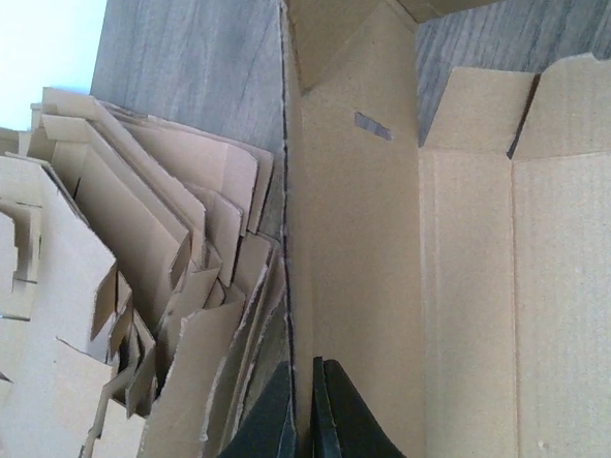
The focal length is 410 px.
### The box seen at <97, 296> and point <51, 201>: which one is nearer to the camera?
The box seen at <97, 296>.

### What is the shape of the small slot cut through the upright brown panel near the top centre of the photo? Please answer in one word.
Rectangular

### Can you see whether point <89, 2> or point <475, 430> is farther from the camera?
Point <89, 2>.

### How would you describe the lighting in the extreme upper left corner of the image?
Very bright and overexposed

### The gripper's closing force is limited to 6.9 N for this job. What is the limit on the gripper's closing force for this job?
6.9 N

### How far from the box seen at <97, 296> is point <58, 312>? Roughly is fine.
7 in.

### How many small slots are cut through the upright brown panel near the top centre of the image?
One slot

